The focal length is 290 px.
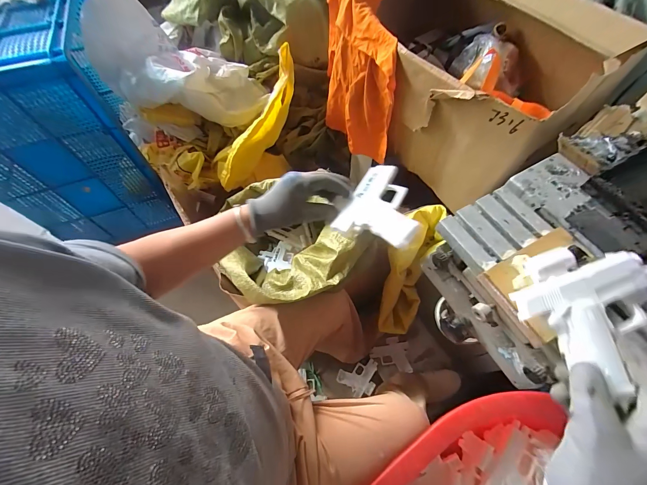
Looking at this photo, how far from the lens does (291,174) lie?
0.405 m

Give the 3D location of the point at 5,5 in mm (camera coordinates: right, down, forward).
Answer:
(-872, -648, 791)

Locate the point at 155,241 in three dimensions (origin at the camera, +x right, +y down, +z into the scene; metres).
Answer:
(-0.229, -0.002, 0.395)

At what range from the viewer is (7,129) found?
0.780m

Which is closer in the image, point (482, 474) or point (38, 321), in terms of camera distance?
point (38, 321)

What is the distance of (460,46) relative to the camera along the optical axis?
0.903 m

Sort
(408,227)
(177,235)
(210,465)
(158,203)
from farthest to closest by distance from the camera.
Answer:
(158,203)
(177,235)
(408,227)
(210,465)

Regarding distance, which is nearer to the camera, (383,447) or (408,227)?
(408,227)

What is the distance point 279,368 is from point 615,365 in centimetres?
47.8

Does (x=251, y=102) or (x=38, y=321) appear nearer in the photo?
(x=38, y=321)

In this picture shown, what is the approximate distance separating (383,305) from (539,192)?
1.690 feet

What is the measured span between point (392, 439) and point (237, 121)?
104.1 centimetres

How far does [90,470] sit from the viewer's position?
167mm

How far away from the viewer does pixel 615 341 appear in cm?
25.5

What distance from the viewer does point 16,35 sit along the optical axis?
738mm

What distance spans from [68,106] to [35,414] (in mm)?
938

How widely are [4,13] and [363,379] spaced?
1.529 meters

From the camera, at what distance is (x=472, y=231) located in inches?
14.74

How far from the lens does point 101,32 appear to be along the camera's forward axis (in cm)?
97.3

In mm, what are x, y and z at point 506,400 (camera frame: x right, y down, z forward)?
(315, 272, 498)

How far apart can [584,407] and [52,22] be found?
1.249 m

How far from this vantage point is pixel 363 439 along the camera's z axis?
1.721ft

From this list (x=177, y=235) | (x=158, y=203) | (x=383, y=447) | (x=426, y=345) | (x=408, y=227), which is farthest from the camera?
(x=158, y=203)
